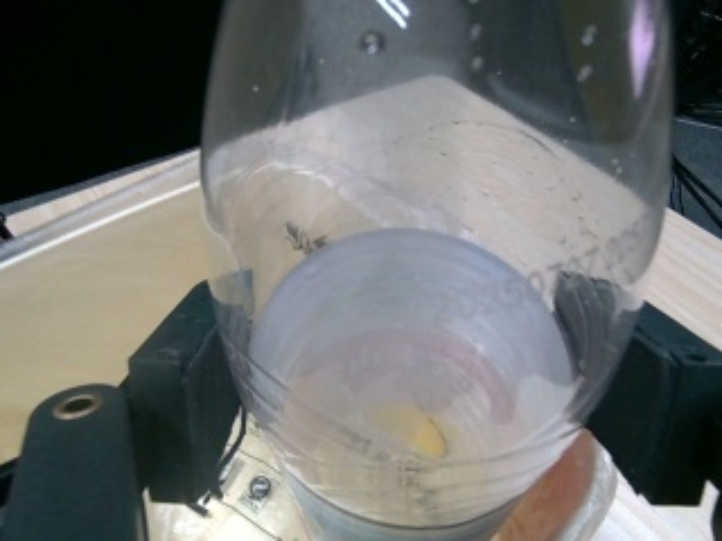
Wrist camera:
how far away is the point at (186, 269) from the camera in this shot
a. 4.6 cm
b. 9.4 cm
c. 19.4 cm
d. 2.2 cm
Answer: c. 19.4 cm
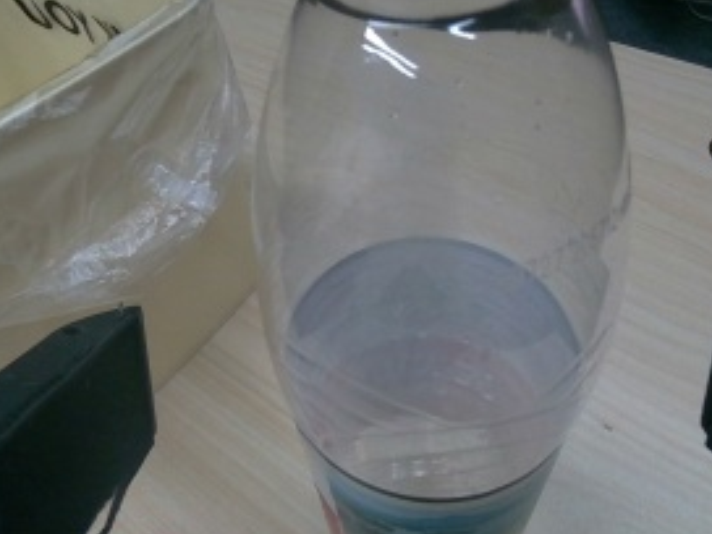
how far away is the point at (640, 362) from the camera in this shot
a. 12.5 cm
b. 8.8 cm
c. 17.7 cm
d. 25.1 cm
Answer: d. 25.1 cm
